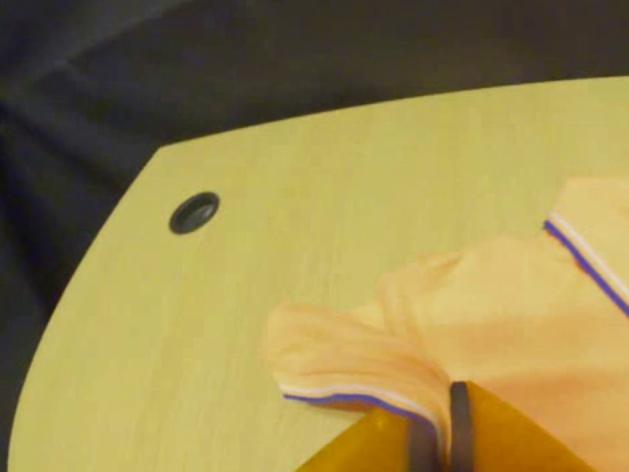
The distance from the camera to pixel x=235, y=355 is 264 mm.
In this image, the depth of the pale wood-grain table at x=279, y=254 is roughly 315 mm.
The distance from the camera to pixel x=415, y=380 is 149 mm.
